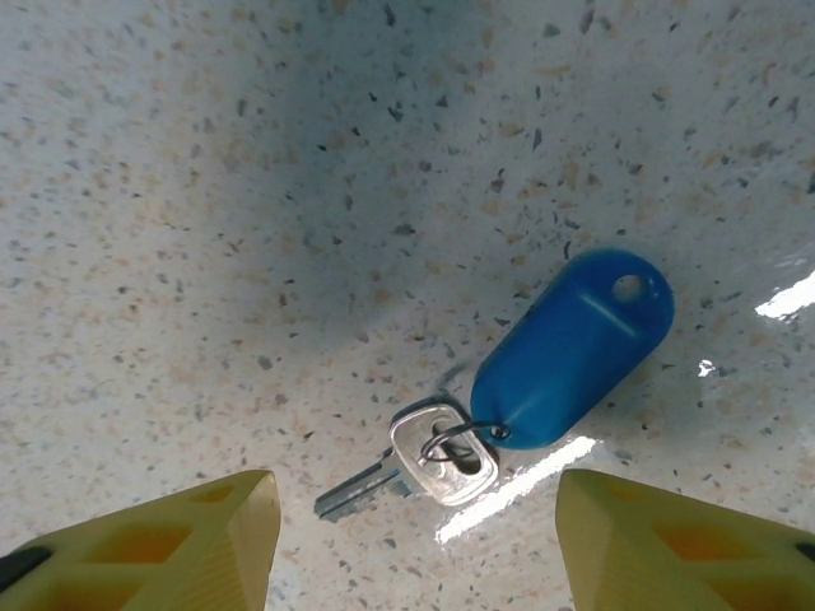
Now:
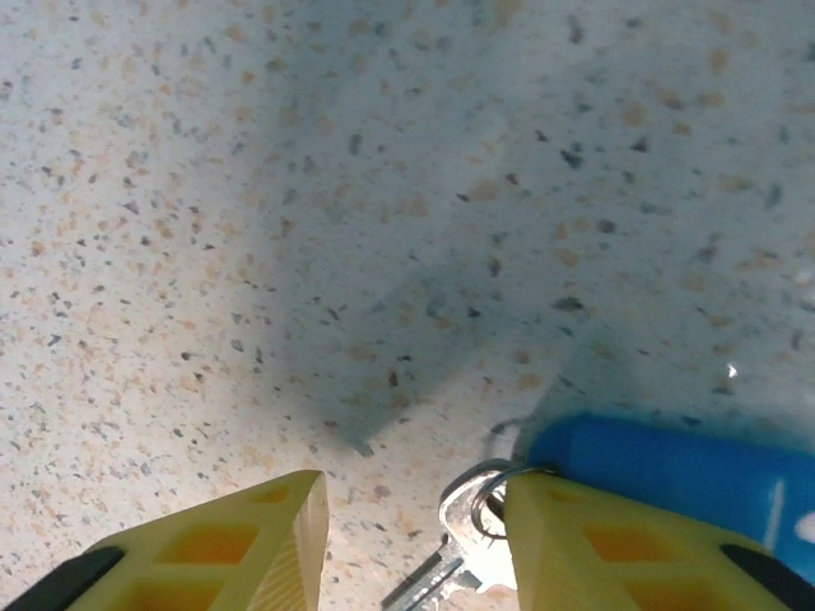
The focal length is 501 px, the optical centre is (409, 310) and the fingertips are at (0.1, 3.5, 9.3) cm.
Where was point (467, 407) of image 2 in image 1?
[339, 321]
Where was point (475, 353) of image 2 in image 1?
[341, 274]
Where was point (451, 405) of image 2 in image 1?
[327, 320]
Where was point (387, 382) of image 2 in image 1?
[278, 302]
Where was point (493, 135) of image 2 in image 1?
[339, 97]
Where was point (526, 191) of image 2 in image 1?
[366, 142]
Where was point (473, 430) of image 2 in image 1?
[345, 341]
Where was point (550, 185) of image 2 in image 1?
[382, 135]
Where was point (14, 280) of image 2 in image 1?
out of view
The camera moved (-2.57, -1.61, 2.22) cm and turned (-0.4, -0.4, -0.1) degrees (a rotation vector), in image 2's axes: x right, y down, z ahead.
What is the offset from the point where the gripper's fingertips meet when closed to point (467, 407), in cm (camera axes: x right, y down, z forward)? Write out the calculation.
Match in image 1: (339, 321)
Lens distortion: small
Corrected for the turn = (339, 321) rotated by (0.4, 0.4, 0.1) degrees = (343, 317)
Parallax in x = 343 − 467 = -124 px
Pixels from centre = 343 − 409 = -66 px
Depth = (focal length × move right − pixels from centre × move ahead) ÷ parallax = (501 × (-2.57) − (-66) × 2.22) ÷ (-124) = (-1287.57 − (-146.52)) ÷ (-124) = -1141.05 ÷ (-124) = 9.2 cm
Right of the camera = (x − centre x) × depth ÷ focal length = (467 − 409) × 9.2 ÷ 501 = 1.1 cm
Down from the camera = (y − centre y) × depth ÷ focal length = (407 − 310) × 9.2 ÷ 501 = 1.8 cm
Offset = (right, down, depth) − fingertips = (1.1, 1.8, 9.2) − (0.1, 3.5, 9.3) = (1.0, -1.7, -0.1) cm
Would closing now pinch that exact spot? maybe
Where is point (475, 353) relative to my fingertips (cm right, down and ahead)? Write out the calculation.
Match in image 1: (341, 274)
Lens distortion: small
Corrected for the turn = (341, 274) rotated by (0.4, 0.4, 0.1) degrees = (345, 270)
Parallax in x = 345 − 475 = -130 px
Pixels from centre = 345 − 409 = -64 px
Depth = (focal length × move right − pixels from centre × move ahead) ÷ parallax = (501 × (-2.57) − (-64) × 2.22) ÷ (-130) = (-1287.57 − (-142.08)) ÷ (-130) = -1145.49 ÷ (-130) = 8.8 cm
Right of the camera = (x − centre x) × depth ÷ focal length = (475 − 409) × 8.8 ÷ 501 = 1.2 cm
Down from the camera = (y − centre y) × depth ÷ focal length = (353 − 310) × 8.8 ÷ 501 = 0.8 cm
Offset = (right, down, depth) − fingertips = (1.2, 0.8, 8.8) − (0.1, 3.5, 9.3) = (1.1, -2.7, -0.5) cm
Would closing now pinch that exact spot? no
